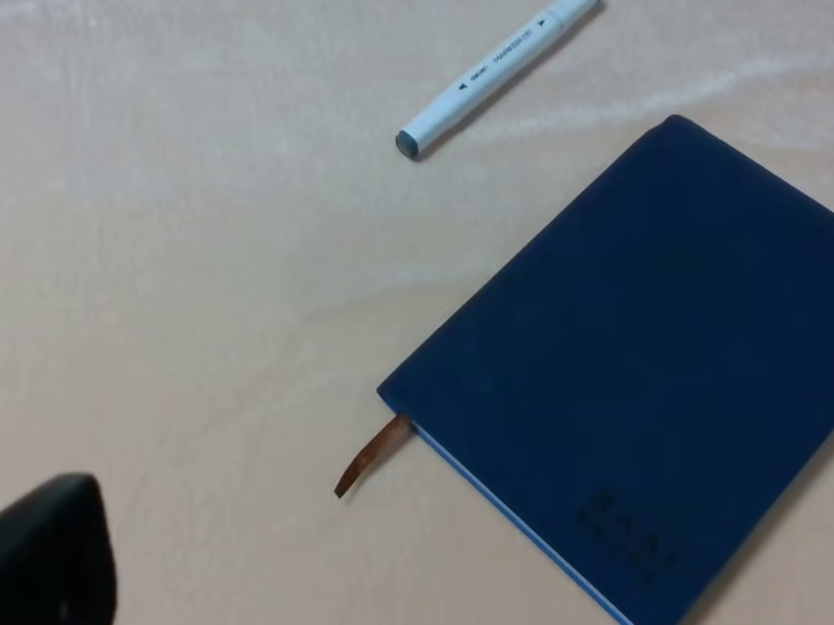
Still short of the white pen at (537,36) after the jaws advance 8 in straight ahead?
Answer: yes
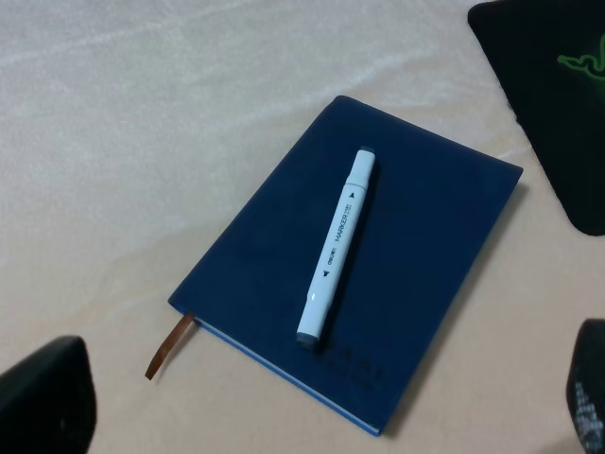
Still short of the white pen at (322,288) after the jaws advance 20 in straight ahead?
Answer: no
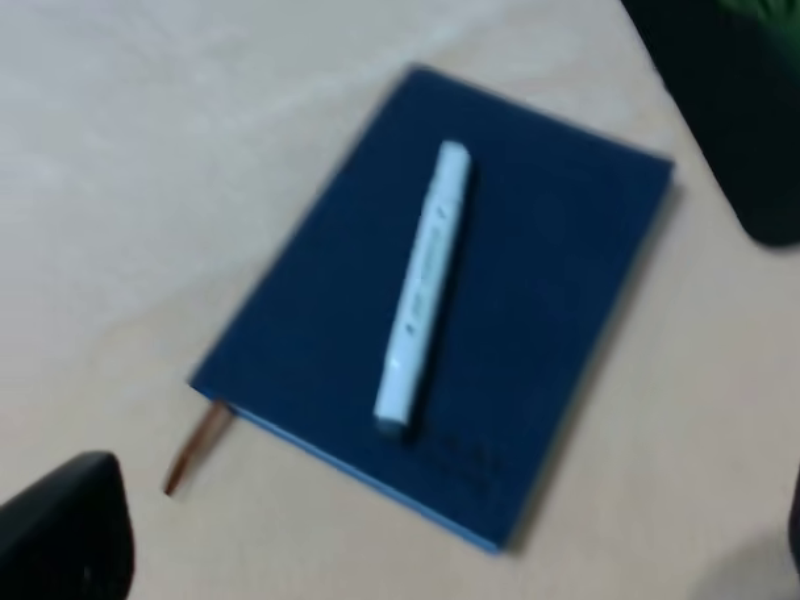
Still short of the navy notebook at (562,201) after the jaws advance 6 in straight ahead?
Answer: yes
